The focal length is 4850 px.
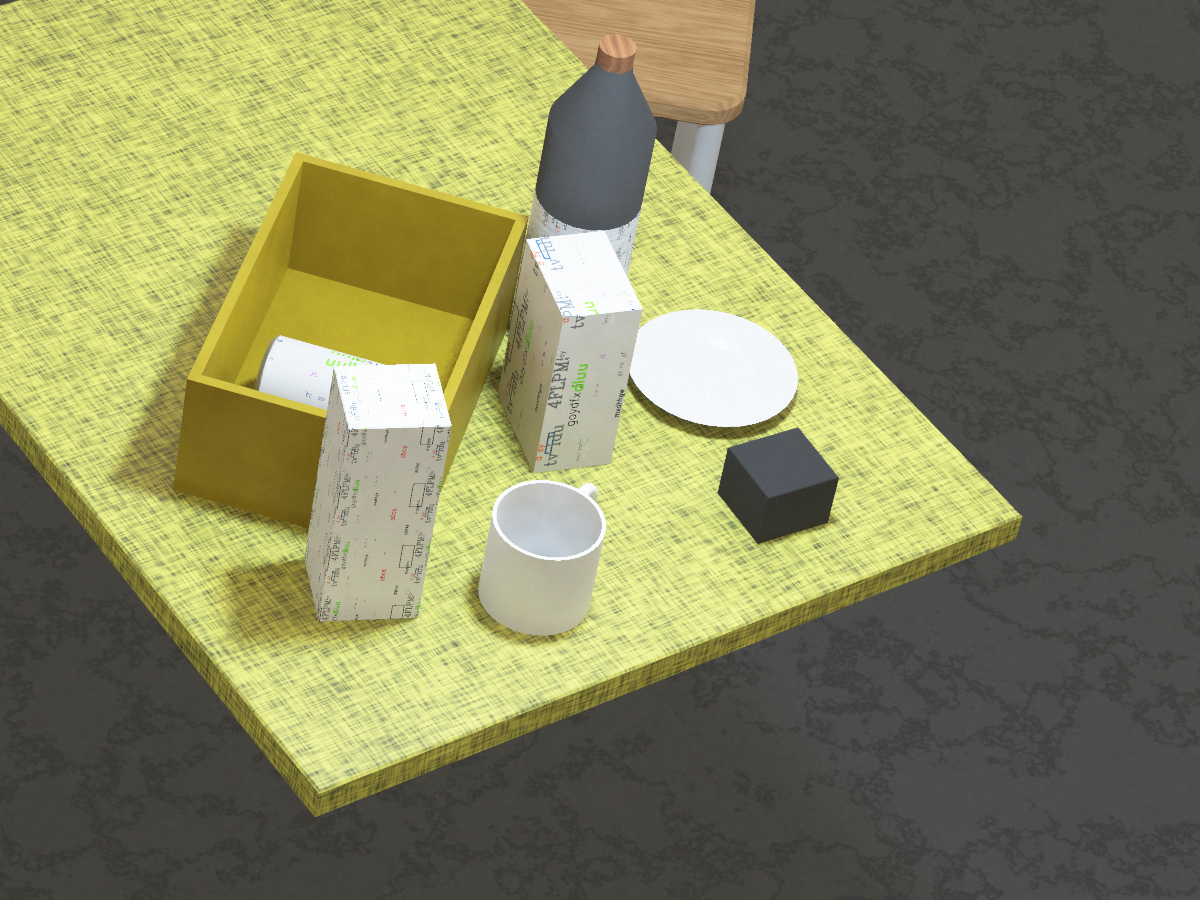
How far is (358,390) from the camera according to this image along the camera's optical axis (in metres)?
3.67

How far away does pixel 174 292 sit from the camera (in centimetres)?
402.7

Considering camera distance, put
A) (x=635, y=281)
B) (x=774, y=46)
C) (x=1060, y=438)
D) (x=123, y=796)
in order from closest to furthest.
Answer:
(x=635, y=281) → (x=123, y=796) → (x=1060, y=438) → (x=774, y=46)

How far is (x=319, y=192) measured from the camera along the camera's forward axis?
4005 mm

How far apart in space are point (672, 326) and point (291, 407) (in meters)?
0.43

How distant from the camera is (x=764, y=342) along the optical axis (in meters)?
4.07

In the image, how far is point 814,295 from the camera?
5.53 metres

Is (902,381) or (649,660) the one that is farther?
(902,381)

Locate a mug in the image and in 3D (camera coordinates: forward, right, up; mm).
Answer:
(542, 556), at (3743, -44, -82)

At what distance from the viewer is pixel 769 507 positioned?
12.745ft

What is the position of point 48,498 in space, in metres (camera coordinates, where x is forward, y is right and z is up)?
(5.104, -0.580, -0.051)

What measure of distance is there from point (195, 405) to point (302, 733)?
287 millimetres

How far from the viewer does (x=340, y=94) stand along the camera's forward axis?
4250 millimetres

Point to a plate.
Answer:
[713, 368]

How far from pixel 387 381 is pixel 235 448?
18.9 centimetres

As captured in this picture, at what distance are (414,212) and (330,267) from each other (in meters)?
0.10

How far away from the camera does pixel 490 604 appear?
3.80 meters

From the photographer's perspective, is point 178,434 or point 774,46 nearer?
point 178,434

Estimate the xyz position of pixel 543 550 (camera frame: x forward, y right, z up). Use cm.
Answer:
(385.4, -4.5, -8.0)
